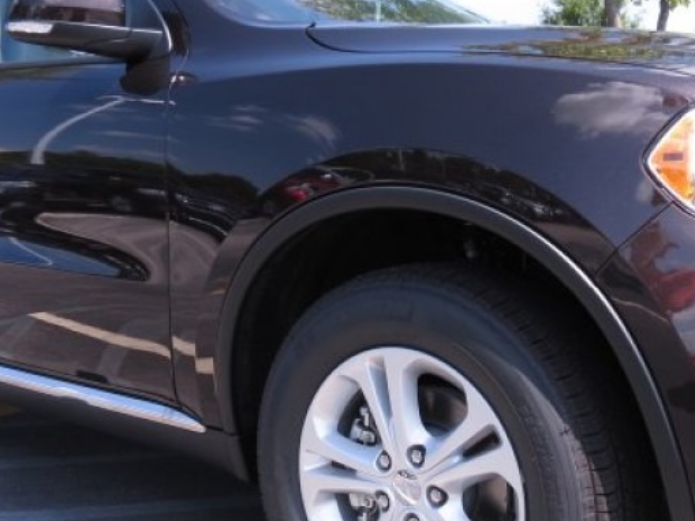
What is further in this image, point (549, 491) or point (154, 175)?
point (154, 175)

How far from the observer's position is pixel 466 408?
2.02 meters

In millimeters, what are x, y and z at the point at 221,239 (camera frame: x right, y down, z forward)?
(-275, -46, 2305)

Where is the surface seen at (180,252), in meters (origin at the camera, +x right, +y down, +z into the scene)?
(-0.38, -0.02, 2.40)

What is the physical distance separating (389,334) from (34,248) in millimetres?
1190

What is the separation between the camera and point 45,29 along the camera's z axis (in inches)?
97.1

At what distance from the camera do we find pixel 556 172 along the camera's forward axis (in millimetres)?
1797

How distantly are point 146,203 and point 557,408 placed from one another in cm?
114

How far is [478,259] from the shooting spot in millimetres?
2123

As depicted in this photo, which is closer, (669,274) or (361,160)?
(669,274)

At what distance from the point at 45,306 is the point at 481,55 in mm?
1411

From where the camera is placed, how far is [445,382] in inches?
80.9

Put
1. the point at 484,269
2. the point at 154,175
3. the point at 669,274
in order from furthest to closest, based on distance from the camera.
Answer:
the point at 154,175 > the point at 484,269 > the point at 669,274

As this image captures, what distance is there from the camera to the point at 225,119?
7.66 feet

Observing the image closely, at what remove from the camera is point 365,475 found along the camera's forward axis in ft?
6.95

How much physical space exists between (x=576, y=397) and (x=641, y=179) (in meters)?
0.40

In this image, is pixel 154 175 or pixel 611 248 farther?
pixel 154 175

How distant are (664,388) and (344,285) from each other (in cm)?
73

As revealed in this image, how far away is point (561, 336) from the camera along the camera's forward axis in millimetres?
1882

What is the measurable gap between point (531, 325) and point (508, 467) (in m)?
0.26

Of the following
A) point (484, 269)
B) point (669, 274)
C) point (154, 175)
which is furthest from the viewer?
point (154, 175)

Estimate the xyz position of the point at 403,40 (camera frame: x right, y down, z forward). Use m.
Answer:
(0.12, -0.46, 2.21)

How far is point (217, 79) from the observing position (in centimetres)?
241
